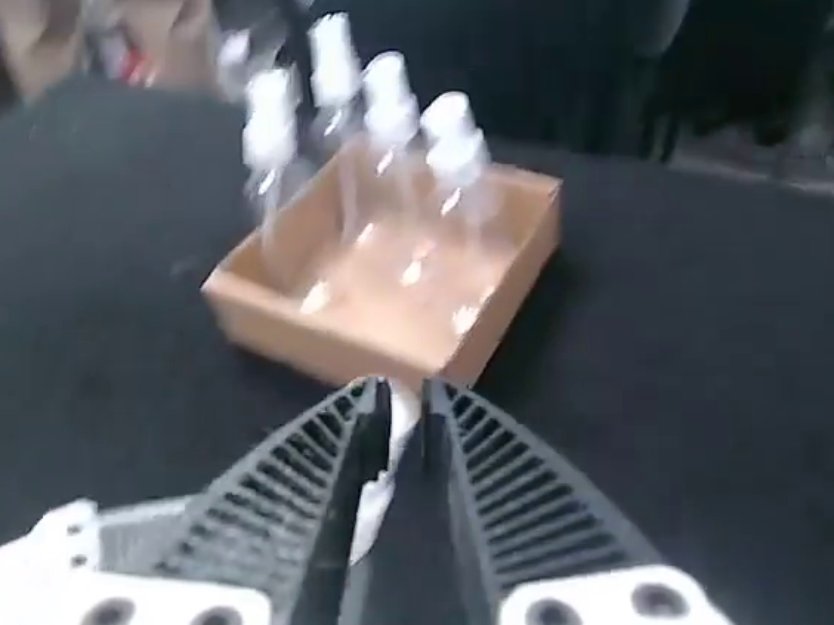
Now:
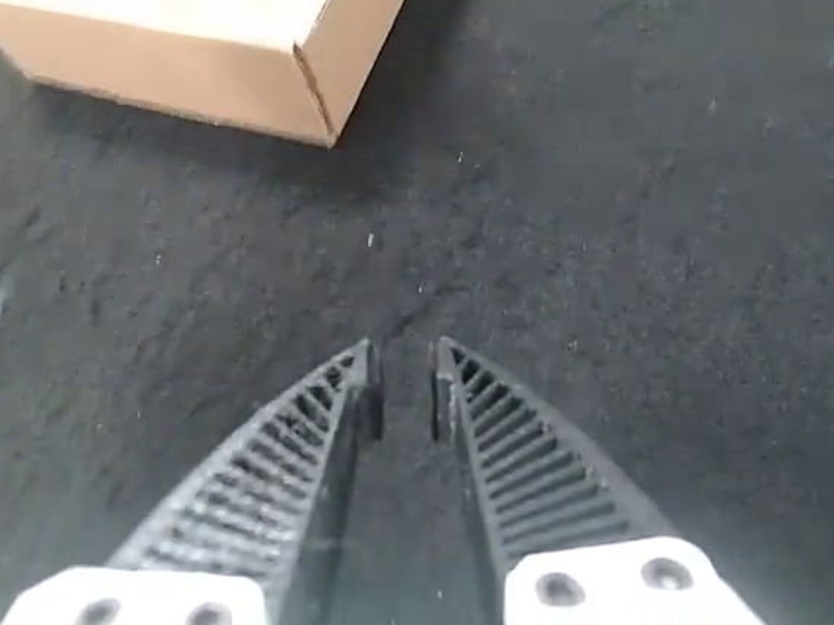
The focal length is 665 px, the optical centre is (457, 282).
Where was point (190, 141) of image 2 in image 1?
hidden
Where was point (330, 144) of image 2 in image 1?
hidden
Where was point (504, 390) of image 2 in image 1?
on the gripper
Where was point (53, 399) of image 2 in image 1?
hidden
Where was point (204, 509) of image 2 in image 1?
on the gripper
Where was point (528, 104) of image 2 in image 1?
[581, 382]
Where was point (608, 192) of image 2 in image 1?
[638, 460]
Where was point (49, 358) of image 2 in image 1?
hidden
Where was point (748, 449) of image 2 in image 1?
out of view
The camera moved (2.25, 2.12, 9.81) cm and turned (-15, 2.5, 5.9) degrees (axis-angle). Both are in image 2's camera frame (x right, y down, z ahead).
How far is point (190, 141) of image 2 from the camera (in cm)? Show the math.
In image 1: hidden, so can't triangulate
Estimated depth ~ 26.3 cm
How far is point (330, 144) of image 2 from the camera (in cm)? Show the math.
In image 1: hidden, so can't triangulate
Estimated depth ~ 25.2 cm
